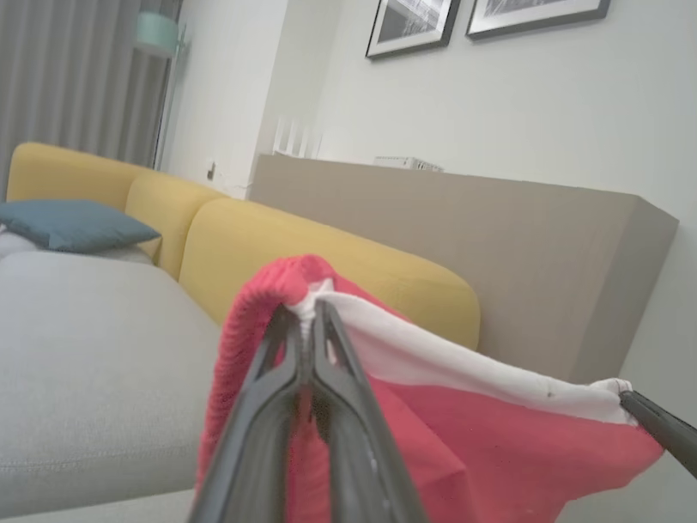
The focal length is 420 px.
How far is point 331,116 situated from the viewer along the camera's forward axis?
2.00 m

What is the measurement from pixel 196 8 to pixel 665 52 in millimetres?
3016

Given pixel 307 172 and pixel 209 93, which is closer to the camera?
pixel 307 172

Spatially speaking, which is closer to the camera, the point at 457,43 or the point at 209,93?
the point at 457,43

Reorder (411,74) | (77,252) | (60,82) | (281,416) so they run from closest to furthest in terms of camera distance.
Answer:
(281,416)
(77,252)
(411,74)
(60,82)

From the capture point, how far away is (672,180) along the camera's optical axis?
37.50 inches

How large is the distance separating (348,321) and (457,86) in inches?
58.71

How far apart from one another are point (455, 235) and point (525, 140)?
1.322 feet

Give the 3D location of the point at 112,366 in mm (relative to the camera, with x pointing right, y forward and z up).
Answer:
(-422, 702, -188)

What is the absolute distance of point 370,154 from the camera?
1734 mm

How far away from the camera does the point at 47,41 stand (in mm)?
2835

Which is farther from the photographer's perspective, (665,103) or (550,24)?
(550,24)

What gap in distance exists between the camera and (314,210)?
1.52 meters

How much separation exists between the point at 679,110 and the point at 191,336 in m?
1.19

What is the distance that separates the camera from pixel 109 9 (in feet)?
9.98

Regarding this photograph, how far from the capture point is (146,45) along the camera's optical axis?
286.8 cm

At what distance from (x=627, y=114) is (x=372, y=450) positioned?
4.017 feet

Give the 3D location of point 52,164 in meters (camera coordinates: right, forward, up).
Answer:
(-1.775, 2.345, 0.590)

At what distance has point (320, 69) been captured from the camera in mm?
2037

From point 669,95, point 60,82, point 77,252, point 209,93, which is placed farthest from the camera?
point 60,82

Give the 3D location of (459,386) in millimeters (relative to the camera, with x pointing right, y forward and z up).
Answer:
(38, 149, -44)

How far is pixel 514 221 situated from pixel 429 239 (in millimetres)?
224

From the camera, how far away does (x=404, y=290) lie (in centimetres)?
78.1
